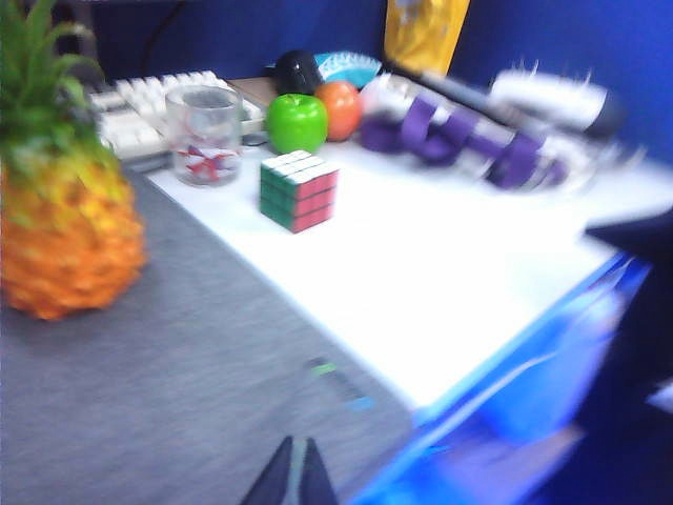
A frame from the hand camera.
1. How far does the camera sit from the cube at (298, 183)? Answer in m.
Roughly 0.440 m.
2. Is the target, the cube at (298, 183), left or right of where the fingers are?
Left.
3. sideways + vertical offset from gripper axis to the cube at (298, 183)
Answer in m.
0.038 m to the left, 0.077 m down.
